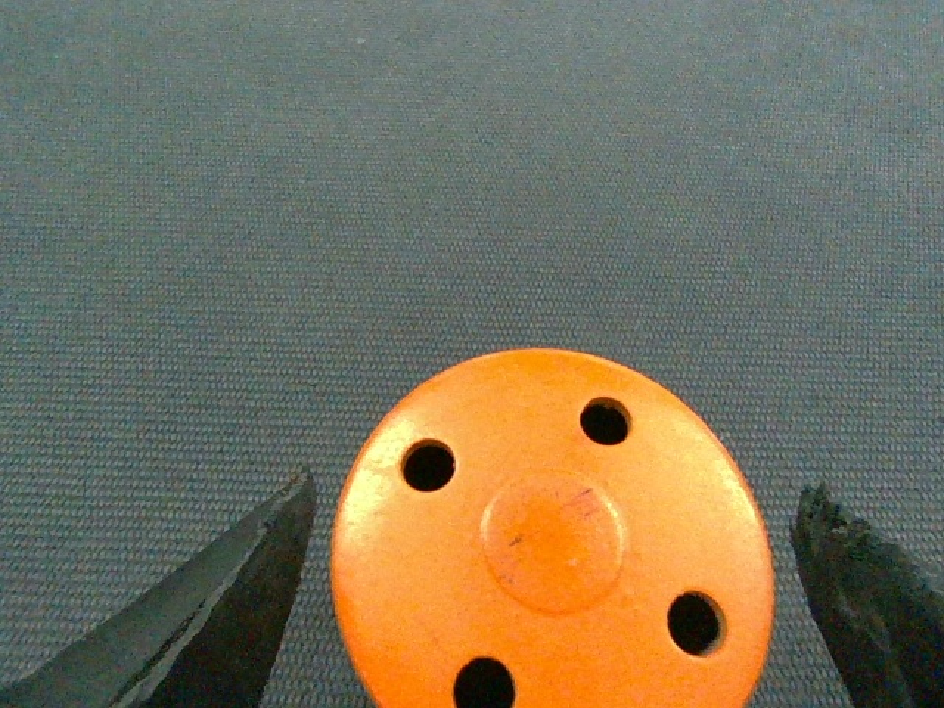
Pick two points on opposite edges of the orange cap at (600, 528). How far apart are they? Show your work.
True size ≈ 5.6 cm
Opposite edges: (335, 528), (764, 528)
Size in pixels = 764 - 335 = 429 px
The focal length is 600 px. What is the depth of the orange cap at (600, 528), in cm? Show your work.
Depth = focal length × true size / size in pixels = 600 × 5.6 / 429 = 7.8 cm
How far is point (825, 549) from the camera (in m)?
0.087
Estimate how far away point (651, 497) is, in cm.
7.4
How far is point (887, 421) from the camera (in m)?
0.153
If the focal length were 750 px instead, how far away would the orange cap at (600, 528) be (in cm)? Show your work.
Depth = focal length × true size / size in pixels = 750 × 5.6 / 429 = 9.8 cm
